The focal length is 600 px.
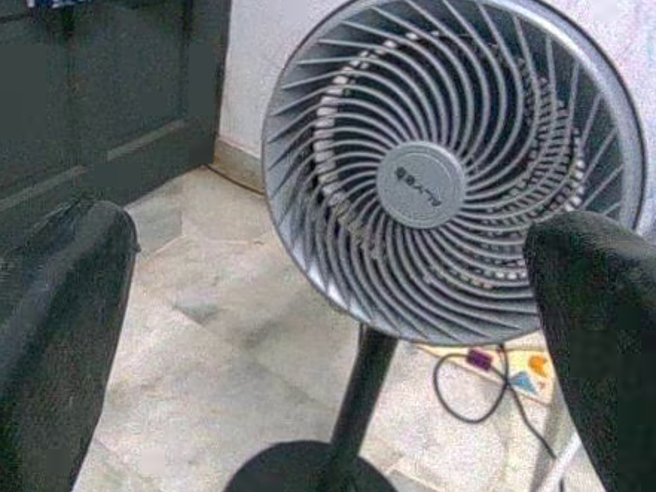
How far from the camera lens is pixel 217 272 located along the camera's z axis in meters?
1.228

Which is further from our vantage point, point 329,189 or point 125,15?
point 125,15

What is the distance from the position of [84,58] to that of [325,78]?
814 mm

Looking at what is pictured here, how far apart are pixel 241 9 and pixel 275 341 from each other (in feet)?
2.378

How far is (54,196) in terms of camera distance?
1135 millimetres

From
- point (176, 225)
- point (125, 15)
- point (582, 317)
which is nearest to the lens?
point (582, 317)

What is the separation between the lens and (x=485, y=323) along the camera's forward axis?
433 millimetres

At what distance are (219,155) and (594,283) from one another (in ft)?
4.758

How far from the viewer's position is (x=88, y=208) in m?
0.087

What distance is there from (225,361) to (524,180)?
30.90 inches

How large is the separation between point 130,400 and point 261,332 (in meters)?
0.265

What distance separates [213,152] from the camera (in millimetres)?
1495

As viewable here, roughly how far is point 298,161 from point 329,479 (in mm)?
478

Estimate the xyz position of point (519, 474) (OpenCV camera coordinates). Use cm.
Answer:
(29.8, 35.8, 100.1)

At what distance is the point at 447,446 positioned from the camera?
101.4 cm

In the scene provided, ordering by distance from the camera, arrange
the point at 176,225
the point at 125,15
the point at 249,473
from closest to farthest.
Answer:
the point at 249,473 → the point at 125,15 → the point at 176,225

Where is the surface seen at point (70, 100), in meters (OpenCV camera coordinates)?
(-0.476, -0.268, 1.070)

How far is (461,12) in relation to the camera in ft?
1.203

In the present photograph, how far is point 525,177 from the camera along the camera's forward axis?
38.7 cm

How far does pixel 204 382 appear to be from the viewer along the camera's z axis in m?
1.030

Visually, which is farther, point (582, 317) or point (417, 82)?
point (417, 82)

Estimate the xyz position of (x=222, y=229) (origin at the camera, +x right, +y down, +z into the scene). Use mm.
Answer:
(-236, -36, 1330)
